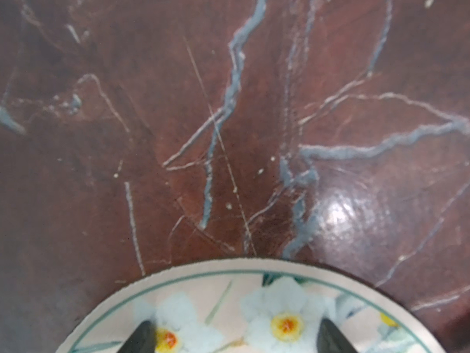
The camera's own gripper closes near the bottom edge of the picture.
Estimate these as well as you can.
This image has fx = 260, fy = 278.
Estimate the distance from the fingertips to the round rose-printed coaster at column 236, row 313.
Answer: 0.7 cm.
